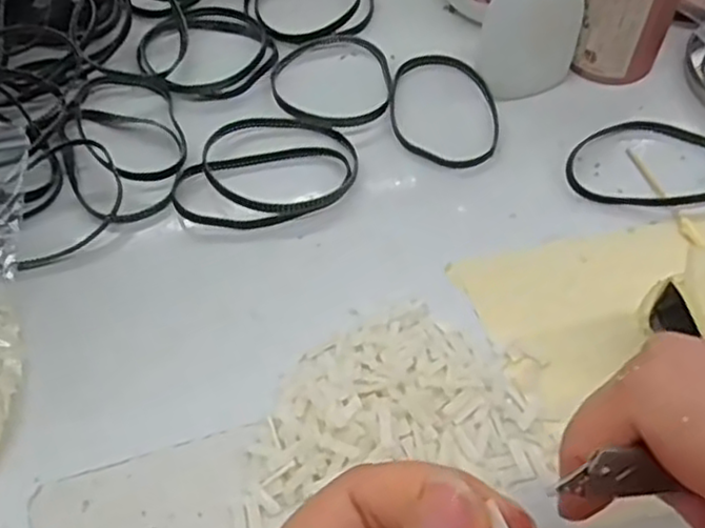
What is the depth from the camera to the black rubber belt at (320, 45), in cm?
34.0
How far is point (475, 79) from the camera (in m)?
0.33
